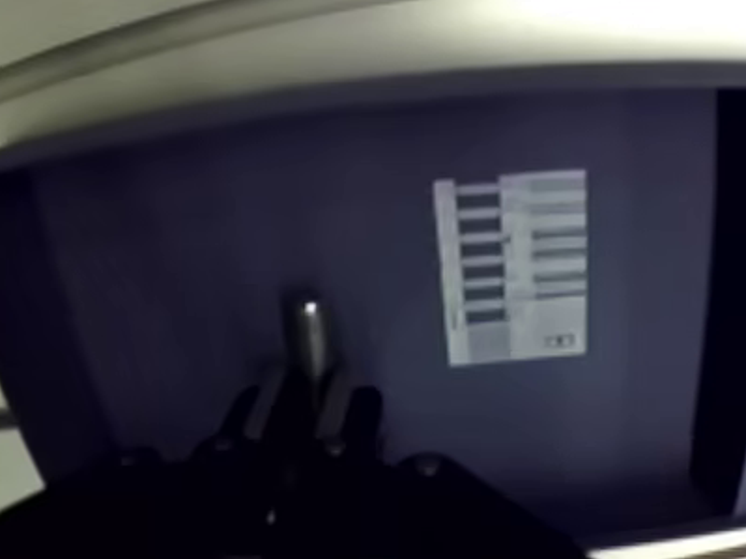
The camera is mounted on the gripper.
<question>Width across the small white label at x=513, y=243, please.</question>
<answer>Around 3.6 centimetres.</answer>
